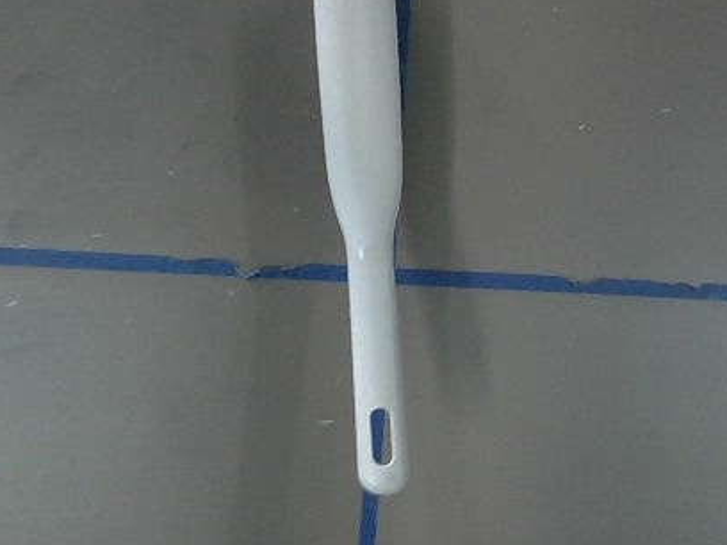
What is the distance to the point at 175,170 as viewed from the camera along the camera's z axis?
45.7cm

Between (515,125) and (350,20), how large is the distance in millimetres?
120

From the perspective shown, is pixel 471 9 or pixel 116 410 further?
pixel 116 410

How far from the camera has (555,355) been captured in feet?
1.598

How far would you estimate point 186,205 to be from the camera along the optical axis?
1.514 ft

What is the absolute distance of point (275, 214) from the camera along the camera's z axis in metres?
0.465

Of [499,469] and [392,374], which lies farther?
[499,469]

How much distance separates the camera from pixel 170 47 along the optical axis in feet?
1.461

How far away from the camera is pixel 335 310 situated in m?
0.476

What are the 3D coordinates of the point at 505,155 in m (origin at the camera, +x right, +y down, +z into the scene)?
(0.080, -0.066, 0.465)

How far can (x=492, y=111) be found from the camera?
0.459m

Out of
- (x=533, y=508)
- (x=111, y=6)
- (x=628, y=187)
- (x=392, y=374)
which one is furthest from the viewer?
(x=533, y=508)

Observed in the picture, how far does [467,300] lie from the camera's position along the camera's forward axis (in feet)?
1.571

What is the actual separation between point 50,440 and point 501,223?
290 mm

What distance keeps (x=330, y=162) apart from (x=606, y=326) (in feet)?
0.646

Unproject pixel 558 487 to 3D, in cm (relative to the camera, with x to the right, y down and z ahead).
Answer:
(11.9, 13.1, 50.3)

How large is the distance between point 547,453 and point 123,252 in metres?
0.276

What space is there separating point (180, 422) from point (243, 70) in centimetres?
20.5

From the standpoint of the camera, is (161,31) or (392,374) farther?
(161,31)

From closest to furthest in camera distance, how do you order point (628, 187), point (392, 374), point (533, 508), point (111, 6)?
point (392, 374)
point (111, 6)
point (628, 187)
point (533, 508)

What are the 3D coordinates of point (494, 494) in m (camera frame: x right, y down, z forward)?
(0.080, 0.135, 0.501)

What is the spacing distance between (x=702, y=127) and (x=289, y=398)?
0.285 metres

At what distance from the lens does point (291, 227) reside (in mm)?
466
